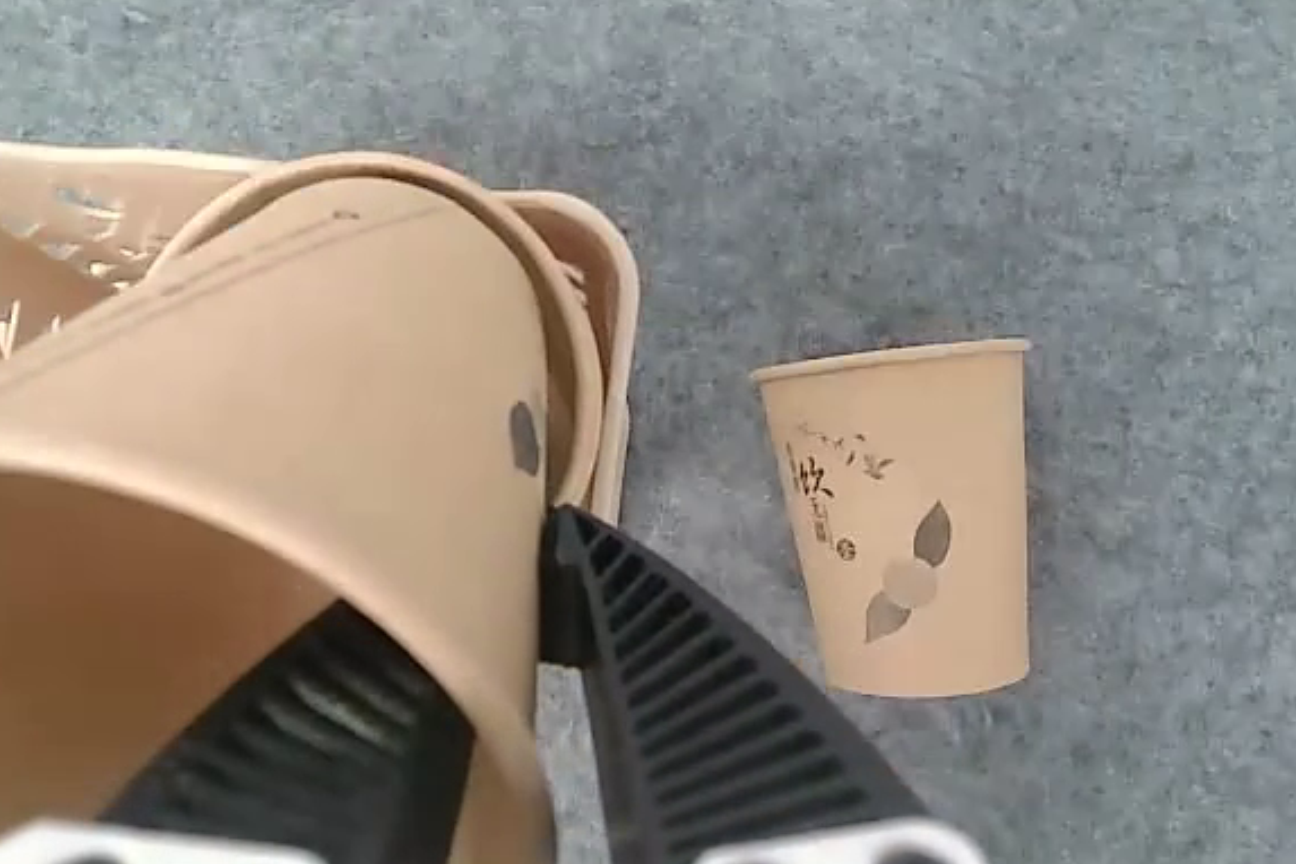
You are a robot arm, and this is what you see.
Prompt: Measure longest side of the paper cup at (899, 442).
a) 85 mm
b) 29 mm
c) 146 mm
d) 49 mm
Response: a

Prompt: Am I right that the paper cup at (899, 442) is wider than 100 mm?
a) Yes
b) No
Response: b

